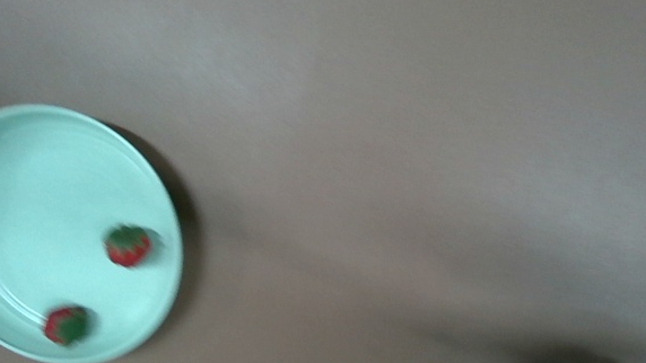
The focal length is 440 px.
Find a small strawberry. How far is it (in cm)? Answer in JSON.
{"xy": [127, 242], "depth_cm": 32.0}
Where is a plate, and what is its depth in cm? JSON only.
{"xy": [59, 178], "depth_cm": 34.1}
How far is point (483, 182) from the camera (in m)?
0.328
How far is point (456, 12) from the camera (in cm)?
30.7
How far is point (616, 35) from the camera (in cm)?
30.5
